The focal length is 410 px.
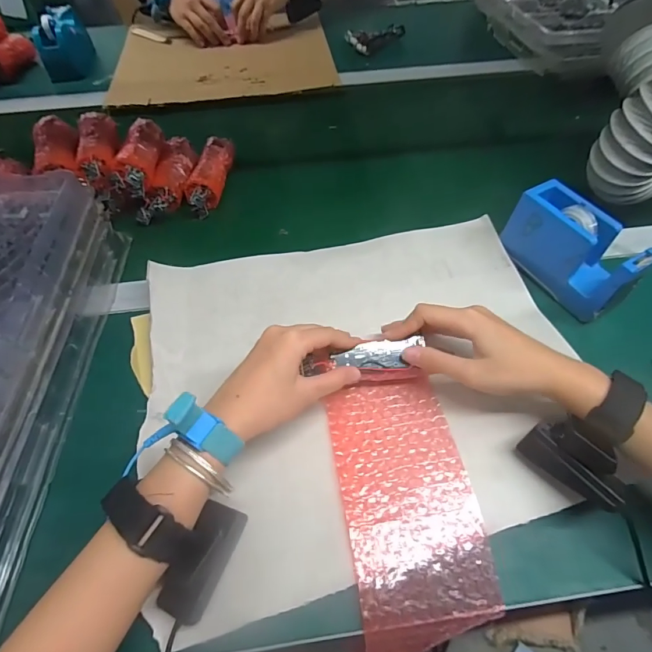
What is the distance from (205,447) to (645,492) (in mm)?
343

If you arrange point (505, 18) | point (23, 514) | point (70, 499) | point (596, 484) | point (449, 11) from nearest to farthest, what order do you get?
point (596, 484) → point (23, 514) → point (70, 499) → point (505, 18) → point (449, 11)

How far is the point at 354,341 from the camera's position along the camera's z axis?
35.7cm

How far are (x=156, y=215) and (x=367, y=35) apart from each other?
57.9cm

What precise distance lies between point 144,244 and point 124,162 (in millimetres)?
98

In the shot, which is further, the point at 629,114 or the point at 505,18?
the point at 505,18

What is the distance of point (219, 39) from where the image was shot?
784 millimetres

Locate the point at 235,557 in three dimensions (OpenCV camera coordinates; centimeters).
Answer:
(-6.5, 16.7, 29.5)

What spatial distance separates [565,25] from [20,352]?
0.93 meters

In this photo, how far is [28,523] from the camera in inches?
12.26

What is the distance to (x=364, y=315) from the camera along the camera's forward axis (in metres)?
0.42

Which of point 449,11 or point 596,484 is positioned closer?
point 596,484

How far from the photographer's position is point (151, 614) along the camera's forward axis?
0.900ft

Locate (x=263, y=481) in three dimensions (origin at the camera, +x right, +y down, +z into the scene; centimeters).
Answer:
(-5.0, 12.3, 32.3)

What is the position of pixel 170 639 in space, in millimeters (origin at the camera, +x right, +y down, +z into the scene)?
(-100, 203, 264)

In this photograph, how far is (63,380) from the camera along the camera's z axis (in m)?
0.36

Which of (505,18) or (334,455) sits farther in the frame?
(505,18)

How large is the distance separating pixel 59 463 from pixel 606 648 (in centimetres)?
111.1

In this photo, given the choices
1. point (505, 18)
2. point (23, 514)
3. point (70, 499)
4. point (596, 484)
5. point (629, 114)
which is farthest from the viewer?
point (505, 18)

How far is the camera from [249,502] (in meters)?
0.31

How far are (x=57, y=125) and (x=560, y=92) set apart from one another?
2.428 feet

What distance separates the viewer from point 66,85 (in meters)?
0.73

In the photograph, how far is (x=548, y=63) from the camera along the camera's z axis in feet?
2.20
